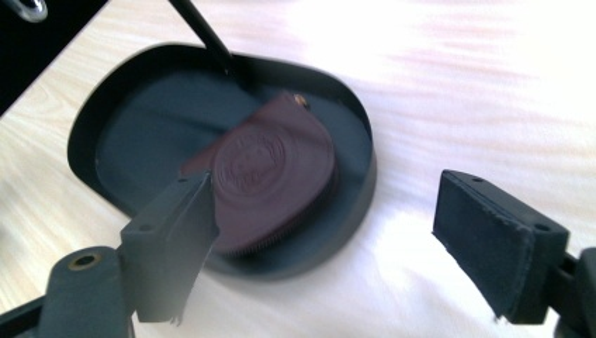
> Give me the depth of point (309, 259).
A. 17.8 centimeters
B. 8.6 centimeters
A
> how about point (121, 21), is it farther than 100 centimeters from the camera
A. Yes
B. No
B
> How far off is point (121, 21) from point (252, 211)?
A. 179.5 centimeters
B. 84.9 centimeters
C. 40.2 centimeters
C
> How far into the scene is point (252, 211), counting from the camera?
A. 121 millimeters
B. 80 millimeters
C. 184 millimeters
C
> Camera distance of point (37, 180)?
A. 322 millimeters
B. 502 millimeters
A
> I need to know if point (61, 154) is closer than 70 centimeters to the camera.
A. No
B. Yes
B
